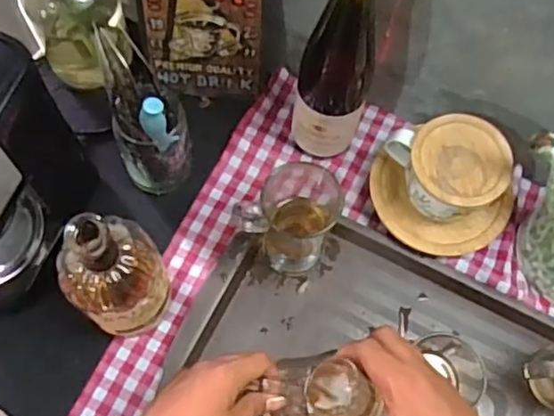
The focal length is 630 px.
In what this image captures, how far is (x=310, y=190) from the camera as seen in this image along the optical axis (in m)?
0.696

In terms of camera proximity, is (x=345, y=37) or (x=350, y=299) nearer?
(x=345, y=37)

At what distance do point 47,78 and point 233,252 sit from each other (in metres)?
0.302

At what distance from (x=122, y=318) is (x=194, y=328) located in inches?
4.08

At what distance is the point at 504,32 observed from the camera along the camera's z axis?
1.892 ft

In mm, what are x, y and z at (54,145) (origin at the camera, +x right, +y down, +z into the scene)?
(-219, -62, 616)

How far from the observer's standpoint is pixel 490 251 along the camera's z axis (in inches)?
27.67

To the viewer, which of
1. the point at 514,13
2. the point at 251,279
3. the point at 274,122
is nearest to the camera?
the point at 514,13

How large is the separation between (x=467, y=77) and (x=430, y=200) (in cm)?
13.1

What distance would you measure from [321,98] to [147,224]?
0.789 ft

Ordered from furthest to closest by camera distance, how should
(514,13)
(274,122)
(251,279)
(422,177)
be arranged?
(274,122) → (251,279) → (422,177) → (514,13)

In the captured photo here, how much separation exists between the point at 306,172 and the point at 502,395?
0.307 metres

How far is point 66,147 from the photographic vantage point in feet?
2.080

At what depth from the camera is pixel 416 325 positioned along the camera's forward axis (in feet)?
2.233

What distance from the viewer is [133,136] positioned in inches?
24.28

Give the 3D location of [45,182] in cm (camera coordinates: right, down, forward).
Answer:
(-23.0, -2.6, 62.2)

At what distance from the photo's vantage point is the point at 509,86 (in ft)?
2.082

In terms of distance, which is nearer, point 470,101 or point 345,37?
point 345,37

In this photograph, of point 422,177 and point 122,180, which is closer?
point 422,177

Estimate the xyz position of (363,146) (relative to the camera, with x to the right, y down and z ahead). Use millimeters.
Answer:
(102, -73, 749)

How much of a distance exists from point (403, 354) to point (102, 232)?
24.7cm

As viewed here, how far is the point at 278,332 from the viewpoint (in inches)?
26.35

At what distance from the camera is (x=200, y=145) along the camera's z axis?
773 mm
